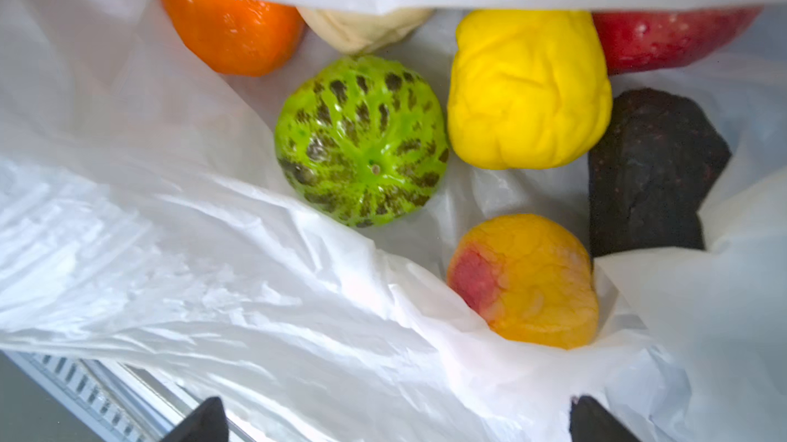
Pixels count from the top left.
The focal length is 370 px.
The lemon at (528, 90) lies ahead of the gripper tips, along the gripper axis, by 8 cm.
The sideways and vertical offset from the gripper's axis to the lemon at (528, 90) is 5 cm right and 6 cm up.
